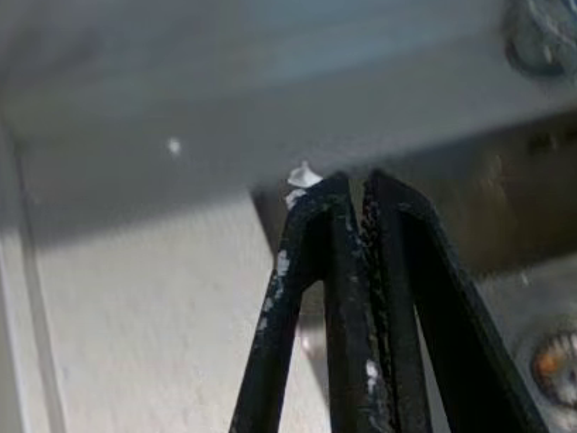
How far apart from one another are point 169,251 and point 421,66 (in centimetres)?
25.7

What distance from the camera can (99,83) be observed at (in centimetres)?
69.6

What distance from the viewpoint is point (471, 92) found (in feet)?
2.366

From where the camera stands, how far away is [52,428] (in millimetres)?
520

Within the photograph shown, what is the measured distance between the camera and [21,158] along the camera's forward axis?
69.3cm

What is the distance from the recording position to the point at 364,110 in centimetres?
71.5

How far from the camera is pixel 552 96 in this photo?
713mm

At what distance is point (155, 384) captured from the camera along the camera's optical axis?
1.889 ft

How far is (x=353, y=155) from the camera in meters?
0.691

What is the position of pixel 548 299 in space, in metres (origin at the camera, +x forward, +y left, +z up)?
(0.852, -0.240, -0.077)

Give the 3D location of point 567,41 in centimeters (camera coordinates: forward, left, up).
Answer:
(68.8, -20.7, 13.0)

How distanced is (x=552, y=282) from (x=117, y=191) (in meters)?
0.426

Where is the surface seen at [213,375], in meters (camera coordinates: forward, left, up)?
(0.578, 0.048, -0.101)

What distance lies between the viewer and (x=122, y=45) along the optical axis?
0.679 metres
